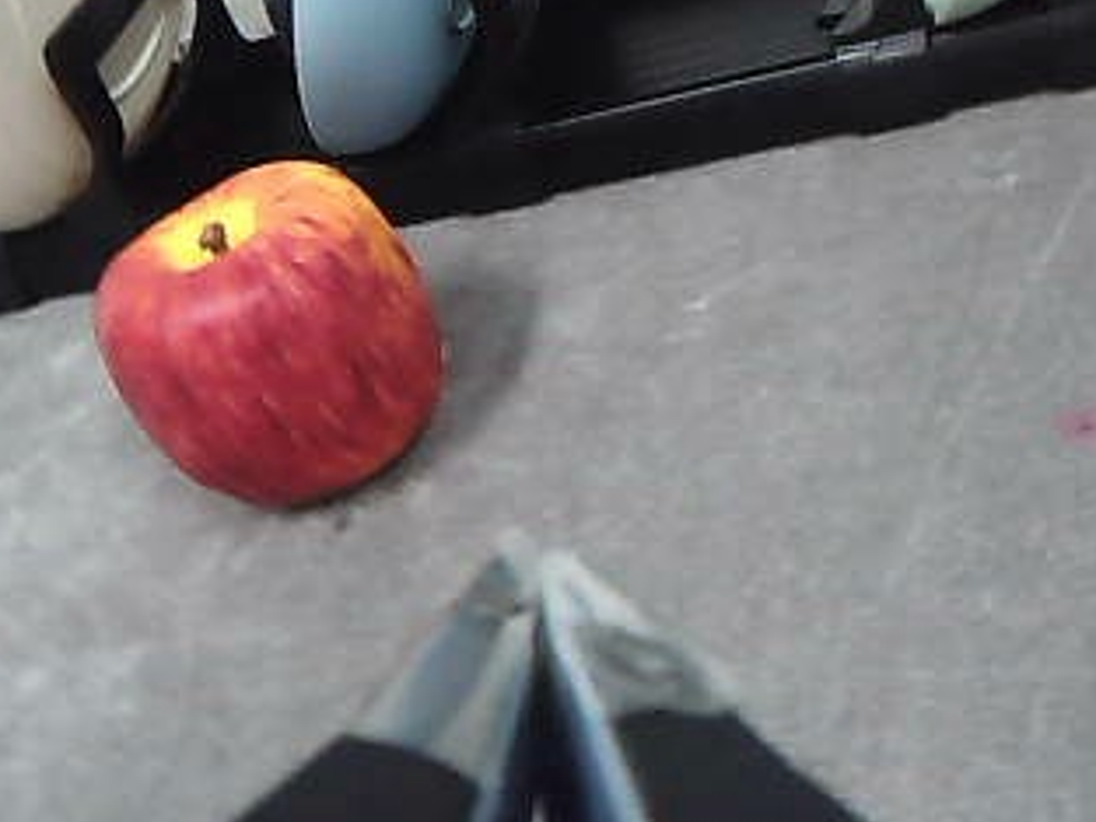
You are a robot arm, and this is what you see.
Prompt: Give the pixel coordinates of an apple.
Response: column 271, row 334

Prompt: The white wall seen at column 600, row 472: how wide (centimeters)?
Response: I can't answer that: there isn't a white wall in the photo.

